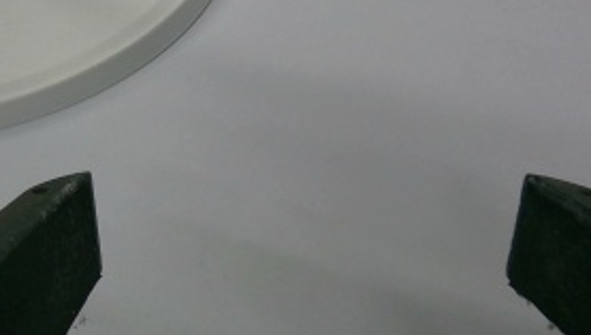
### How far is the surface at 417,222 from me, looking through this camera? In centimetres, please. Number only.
13.5

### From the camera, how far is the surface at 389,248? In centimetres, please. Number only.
13.1

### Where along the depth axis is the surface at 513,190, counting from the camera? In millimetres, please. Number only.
140

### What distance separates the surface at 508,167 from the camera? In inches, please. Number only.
5.7

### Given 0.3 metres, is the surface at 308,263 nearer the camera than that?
Yes

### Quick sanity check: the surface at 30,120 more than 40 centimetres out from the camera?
No

